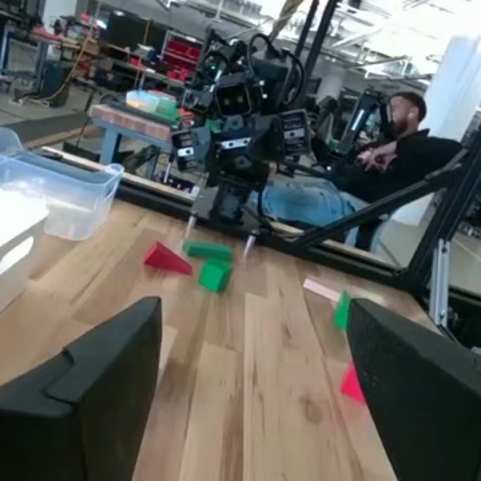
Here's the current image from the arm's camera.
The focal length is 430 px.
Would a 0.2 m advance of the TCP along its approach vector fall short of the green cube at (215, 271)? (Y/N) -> Y.
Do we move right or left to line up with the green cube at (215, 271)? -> left
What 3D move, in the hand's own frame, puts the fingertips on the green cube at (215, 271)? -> Left by 0.022 m, down by 0.165 m, forward by 0.411 m.
